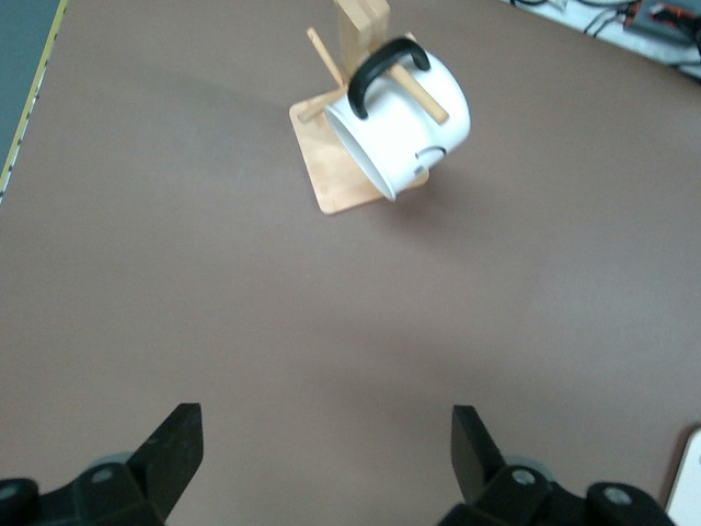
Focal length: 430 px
With respect to the gripper tips, the lateral displacement of the cup @ column 408, row 124 is 50mm right.
From the wrist cam's viewpoint, getting the tool on the cup @ column 408, row 124 means going up.
